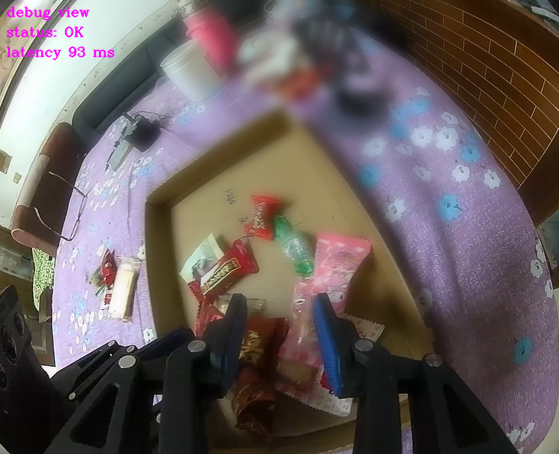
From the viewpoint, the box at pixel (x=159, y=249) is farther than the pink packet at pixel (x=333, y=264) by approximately 3.7in.
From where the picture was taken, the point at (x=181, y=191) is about 11.2in away.
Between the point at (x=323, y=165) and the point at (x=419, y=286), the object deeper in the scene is the point at (x=323, y=165).
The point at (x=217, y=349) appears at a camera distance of 2.9in.
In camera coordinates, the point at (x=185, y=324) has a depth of 8.7in.
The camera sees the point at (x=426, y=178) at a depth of 7.1in.
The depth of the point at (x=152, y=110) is 18.5in.
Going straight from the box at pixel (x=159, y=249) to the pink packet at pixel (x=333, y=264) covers 8.0in.
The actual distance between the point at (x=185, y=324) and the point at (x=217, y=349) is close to 7.0in.
